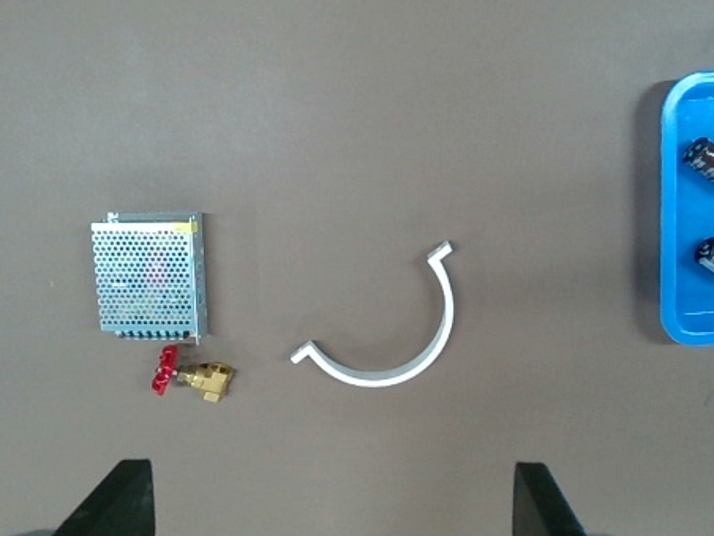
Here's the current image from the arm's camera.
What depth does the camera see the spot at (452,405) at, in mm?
654 mm

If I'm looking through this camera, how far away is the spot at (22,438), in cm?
68 cm

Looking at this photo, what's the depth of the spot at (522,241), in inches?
24 in

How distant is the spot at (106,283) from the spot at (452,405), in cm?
38 cm

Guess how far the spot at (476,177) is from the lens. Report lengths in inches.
24 in

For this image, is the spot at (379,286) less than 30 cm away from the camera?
nope

